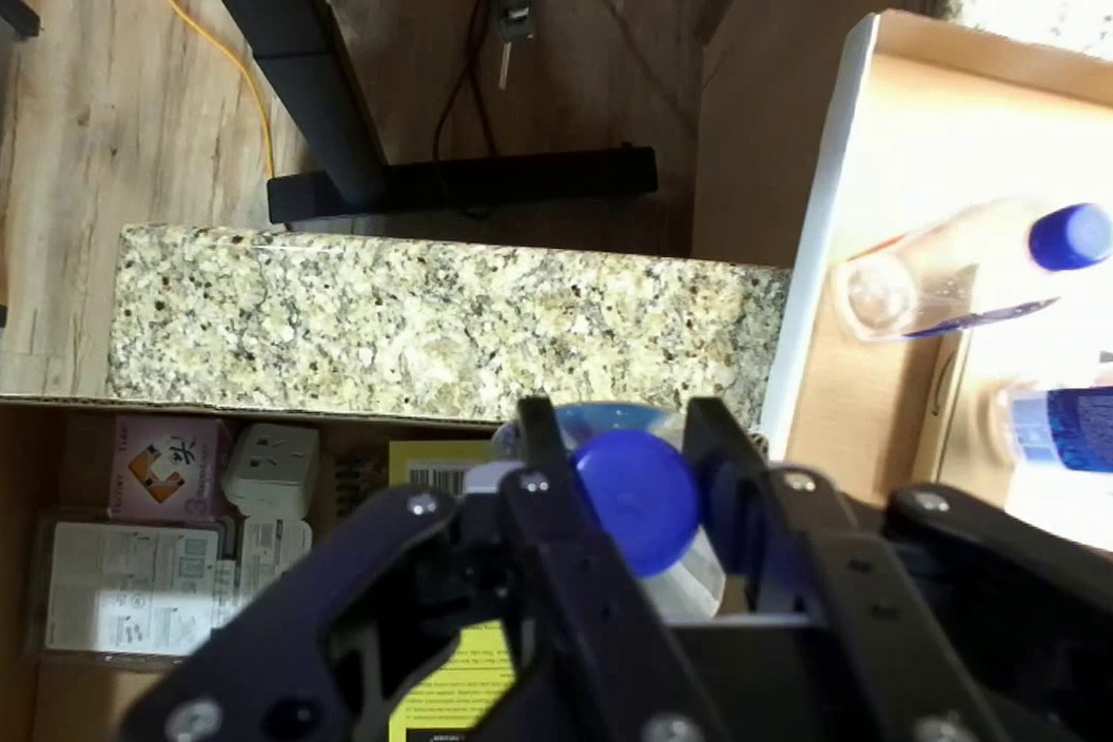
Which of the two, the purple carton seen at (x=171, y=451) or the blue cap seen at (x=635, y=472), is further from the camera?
The purple carton.
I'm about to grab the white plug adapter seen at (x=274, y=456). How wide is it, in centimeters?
5.3 centimeters.
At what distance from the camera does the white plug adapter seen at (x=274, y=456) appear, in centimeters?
47.9 centimeters.
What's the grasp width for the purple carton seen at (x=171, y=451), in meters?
0.062 meters.
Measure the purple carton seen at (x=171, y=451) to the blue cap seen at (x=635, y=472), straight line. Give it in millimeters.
371 millimeters.
